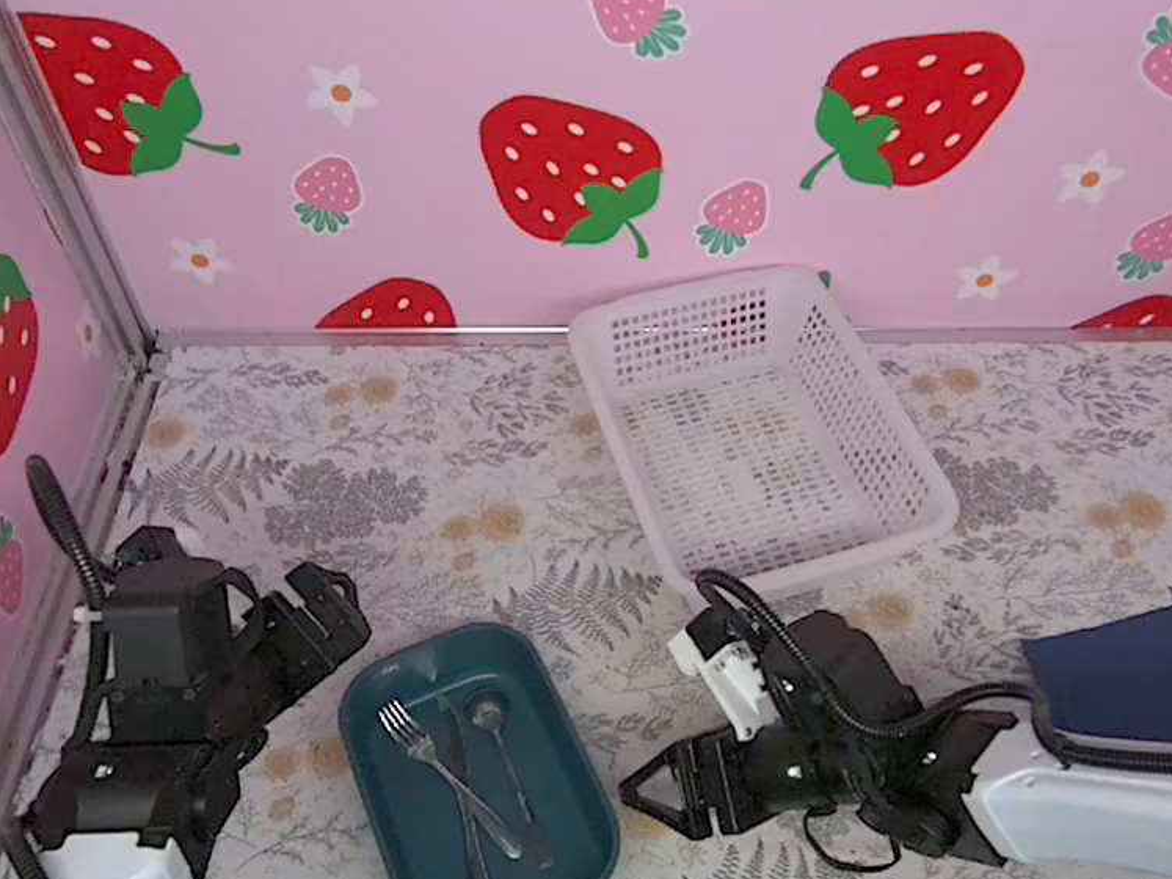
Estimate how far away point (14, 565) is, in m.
1.049
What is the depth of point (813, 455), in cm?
113.5
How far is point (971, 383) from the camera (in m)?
1.205
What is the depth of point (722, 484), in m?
1.112
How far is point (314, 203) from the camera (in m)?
1.156
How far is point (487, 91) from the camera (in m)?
1.067
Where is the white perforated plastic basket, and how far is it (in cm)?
(760, 448), 113.8 cm
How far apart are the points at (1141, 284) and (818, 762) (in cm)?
76.3
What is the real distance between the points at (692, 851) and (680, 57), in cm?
68.2
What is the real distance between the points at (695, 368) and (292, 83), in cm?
47.8
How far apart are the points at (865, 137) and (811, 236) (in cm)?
13.1
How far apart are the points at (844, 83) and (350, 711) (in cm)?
70.3
